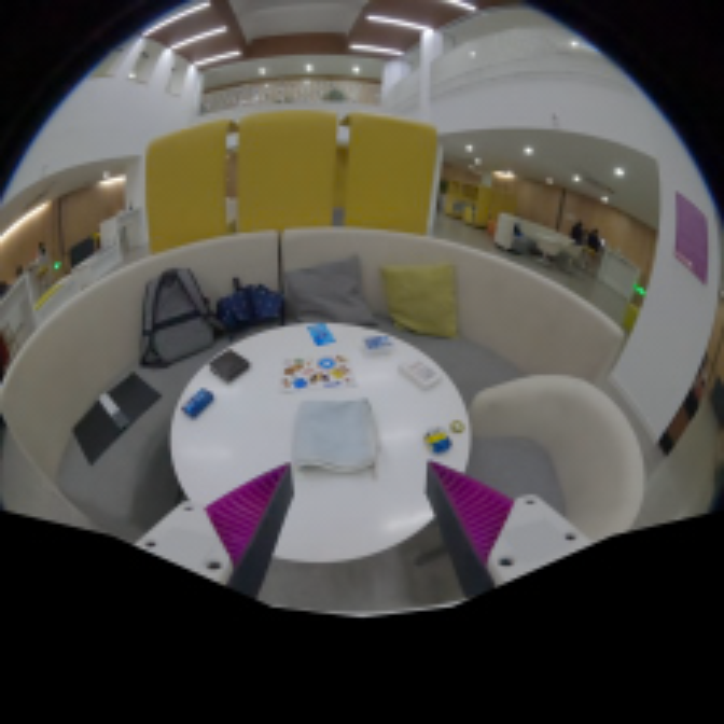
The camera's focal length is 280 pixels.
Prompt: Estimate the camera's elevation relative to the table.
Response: about 55.5 centimeters

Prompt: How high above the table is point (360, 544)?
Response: about 0.0 centimeters

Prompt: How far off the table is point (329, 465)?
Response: about 1.5 centimeters

